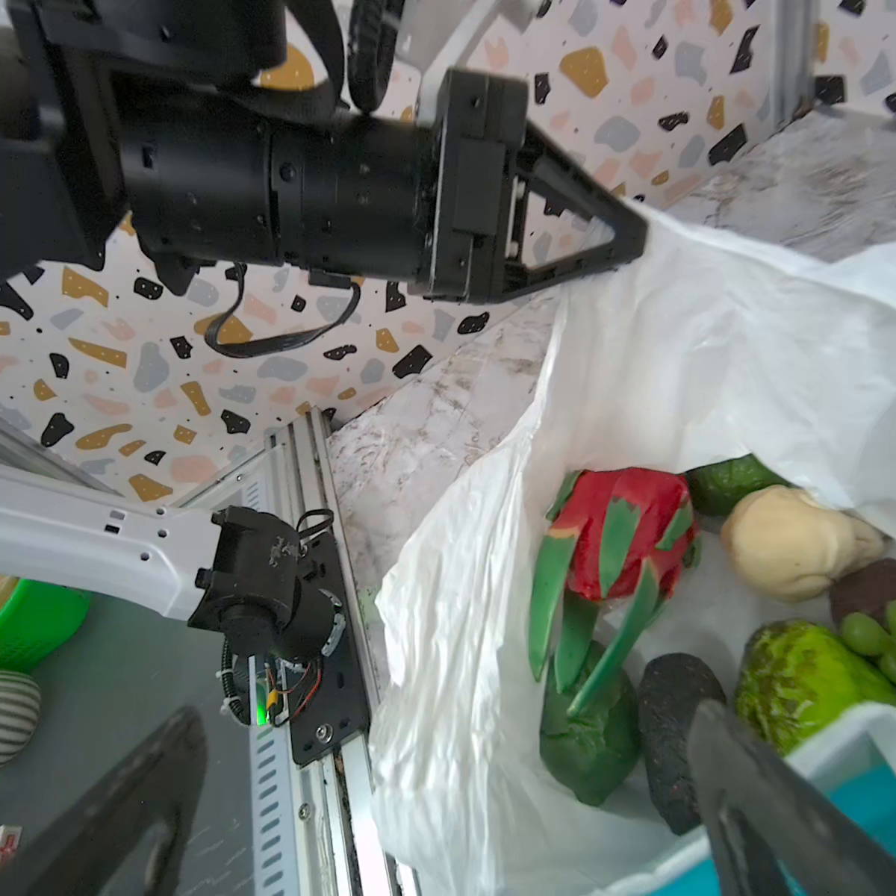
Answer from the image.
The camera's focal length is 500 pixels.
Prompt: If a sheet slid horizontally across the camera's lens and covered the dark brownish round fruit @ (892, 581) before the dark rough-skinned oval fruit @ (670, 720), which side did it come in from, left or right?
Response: Right.

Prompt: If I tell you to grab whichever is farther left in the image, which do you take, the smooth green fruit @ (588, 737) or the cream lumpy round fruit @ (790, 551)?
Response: The smooth green fruit.

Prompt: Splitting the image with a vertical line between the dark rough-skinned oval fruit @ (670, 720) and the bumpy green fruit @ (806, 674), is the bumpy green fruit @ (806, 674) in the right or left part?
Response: Right.

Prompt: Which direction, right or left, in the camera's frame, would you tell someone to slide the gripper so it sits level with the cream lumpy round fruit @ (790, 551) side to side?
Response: Right.

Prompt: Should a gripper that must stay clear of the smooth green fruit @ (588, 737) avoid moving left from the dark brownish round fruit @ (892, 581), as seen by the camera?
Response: Yes.

